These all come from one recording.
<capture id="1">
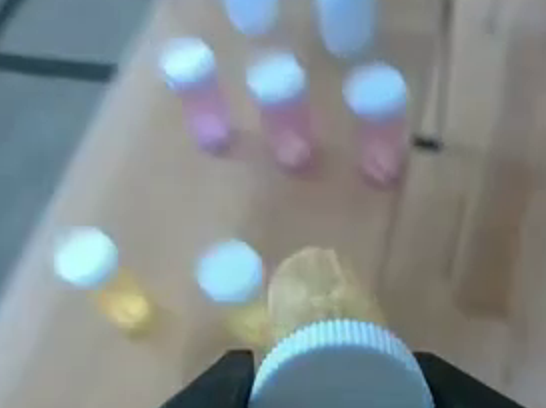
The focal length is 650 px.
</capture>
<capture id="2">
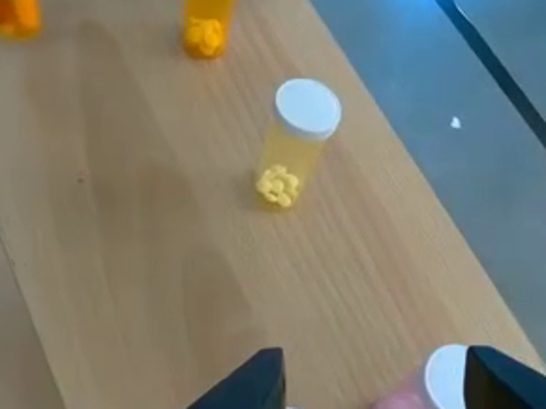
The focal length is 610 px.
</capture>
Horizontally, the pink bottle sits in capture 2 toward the right.
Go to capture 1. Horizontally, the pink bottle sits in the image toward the right.
